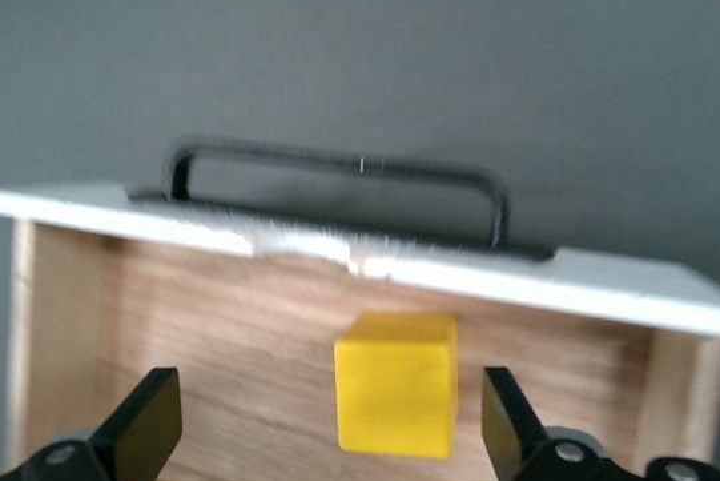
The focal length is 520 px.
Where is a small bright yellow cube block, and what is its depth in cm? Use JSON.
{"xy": [397, 357], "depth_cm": 20.8}
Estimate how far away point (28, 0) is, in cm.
42.3
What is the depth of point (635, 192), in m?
0.334
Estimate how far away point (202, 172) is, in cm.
40.5
